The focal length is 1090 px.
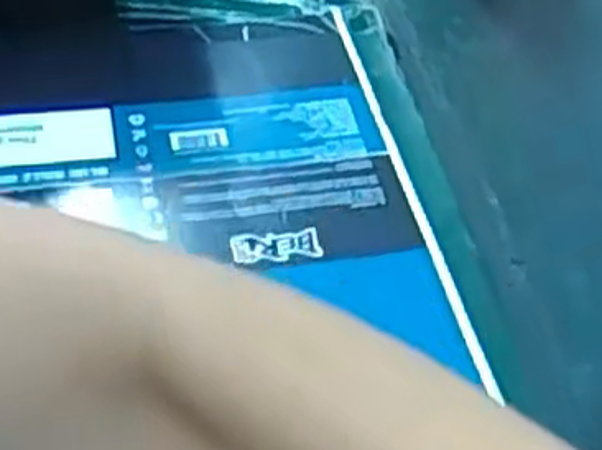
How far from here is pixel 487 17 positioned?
69.3 centimetres

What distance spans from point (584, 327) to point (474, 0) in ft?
0.882

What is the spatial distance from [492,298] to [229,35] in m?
0.229

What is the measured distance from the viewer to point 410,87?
61.1 cm

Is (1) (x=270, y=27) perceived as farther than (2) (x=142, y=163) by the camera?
Yes

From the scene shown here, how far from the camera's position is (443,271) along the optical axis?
52.0 cm

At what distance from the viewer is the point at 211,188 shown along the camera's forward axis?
0.544m

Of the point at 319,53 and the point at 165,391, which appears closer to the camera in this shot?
the point at 165,391

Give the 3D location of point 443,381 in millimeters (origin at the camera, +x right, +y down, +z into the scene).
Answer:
(38, 42, 287)

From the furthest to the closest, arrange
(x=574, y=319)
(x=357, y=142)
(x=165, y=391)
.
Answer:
(x=357, y=142) > (x=574, y=319) > (x=165, y=391)

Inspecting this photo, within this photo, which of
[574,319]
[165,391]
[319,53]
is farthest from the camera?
[319,53]

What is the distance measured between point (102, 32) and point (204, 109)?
0.083 metres

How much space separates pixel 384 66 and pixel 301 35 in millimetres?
51

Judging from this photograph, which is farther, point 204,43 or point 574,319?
point 204,43

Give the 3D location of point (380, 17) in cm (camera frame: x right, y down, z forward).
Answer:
(4.7, -12.2, 63.7)

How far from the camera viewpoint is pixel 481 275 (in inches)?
20.48

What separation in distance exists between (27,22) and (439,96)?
0.229m

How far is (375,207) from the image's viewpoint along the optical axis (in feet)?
1.756

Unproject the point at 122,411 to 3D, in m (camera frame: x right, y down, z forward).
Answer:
(-0.045, 0.047, 0.277)

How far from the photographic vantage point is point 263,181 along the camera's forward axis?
54.8cm

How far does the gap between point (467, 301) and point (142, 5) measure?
268 millimetres

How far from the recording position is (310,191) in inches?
21.43

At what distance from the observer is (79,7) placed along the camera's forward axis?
0.600m
